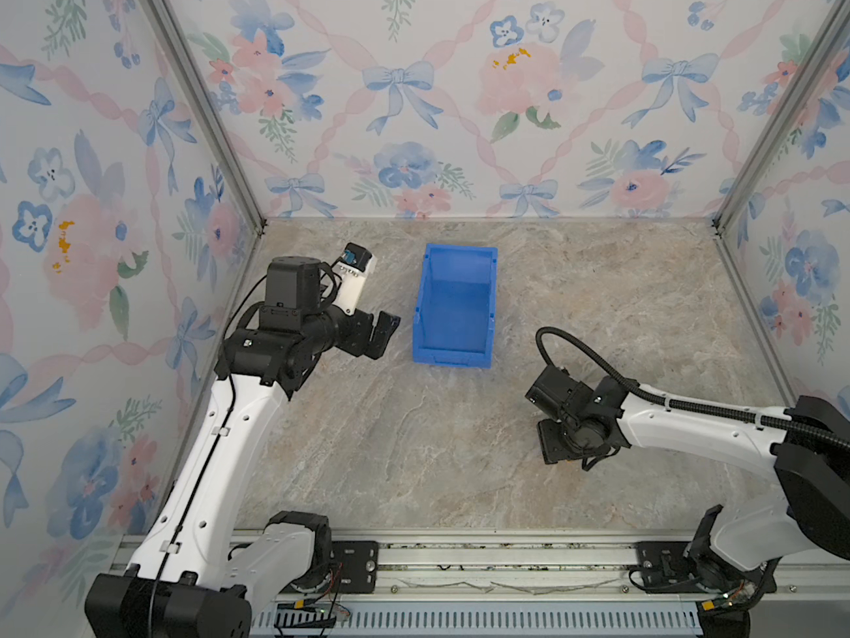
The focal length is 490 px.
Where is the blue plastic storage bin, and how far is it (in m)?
(464, 279), 1.108 m
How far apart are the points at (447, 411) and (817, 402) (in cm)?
59.6
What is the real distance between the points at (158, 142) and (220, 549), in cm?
74.1
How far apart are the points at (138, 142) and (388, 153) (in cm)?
47.7
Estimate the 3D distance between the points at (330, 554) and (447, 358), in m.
0.375
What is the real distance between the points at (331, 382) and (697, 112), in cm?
93.9
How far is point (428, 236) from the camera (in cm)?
119.7
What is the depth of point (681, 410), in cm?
54.6
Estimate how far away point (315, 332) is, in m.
0.603
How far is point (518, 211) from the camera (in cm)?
124.8
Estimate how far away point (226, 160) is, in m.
1.082
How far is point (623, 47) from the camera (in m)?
0.923
